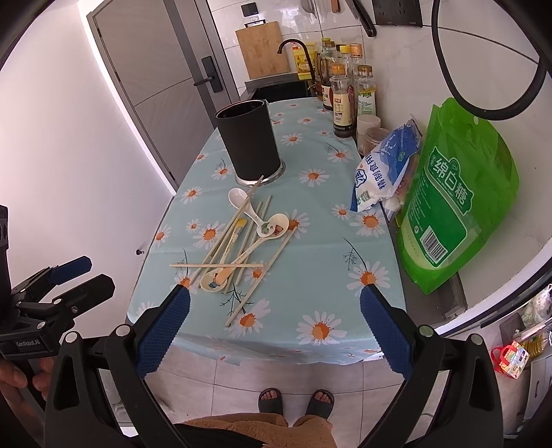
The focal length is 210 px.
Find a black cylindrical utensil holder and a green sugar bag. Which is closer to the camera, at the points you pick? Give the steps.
Black cylindrical utensil holder: at (244, 123), depth ≈ 34.6 cm
Green sugar bag: at (449, 207), depth ≈ 17.0 cm
Depths: 17.0 < 34.6
Closer: green sugar bag
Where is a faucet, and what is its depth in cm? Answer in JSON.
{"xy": [309, 58], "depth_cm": 86.0}
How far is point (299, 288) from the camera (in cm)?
28.9
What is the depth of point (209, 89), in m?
1.174
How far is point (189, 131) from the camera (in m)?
1.447
